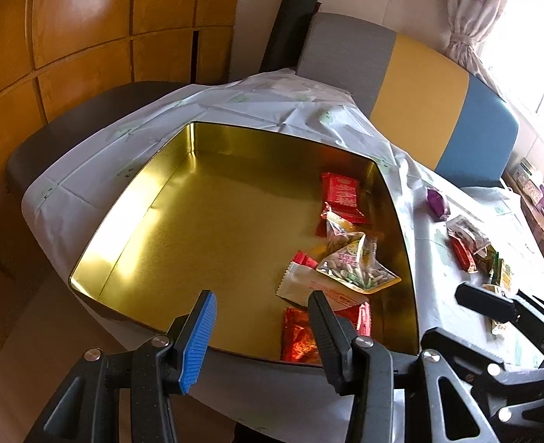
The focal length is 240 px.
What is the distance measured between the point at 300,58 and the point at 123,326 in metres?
1.133

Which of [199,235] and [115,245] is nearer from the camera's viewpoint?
[115,245]

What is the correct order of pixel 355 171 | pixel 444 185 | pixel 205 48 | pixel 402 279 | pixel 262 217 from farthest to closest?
pixel 205 48
pixel 444 185
pixel 355 171
pixel 262 217
pixel 402 279

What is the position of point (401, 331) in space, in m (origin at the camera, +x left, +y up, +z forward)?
(-0.112, -0.093, 0.166)

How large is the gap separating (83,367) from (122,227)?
0.593 feet

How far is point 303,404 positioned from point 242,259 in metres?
0.147

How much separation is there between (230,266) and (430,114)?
1046 millimetres

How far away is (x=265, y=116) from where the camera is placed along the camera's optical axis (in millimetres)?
454

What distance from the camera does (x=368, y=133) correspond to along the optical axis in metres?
0.517

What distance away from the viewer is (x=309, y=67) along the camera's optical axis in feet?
2.913

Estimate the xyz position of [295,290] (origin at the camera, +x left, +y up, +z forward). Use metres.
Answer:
(-0.020, -0.060, 0.202)

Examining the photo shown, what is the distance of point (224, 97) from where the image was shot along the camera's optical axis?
50.8 centimetres

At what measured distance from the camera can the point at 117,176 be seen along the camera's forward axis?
0.283m

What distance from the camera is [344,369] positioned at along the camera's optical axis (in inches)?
2.58

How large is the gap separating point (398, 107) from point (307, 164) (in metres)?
0.808

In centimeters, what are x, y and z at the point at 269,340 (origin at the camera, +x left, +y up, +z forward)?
(0.1, -9.9, 18.1)

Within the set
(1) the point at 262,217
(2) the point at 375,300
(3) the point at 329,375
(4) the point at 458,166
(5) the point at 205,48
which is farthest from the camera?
(5) the point at 205,48

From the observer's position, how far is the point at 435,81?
0.701 metres

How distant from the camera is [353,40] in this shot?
76.2 cm

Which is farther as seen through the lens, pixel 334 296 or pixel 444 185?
pixel 444 185

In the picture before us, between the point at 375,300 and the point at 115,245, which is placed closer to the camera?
the point at 115,245

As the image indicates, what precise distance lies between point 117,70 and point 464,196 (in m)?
1.130

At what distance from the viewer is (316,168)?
0.337 meters
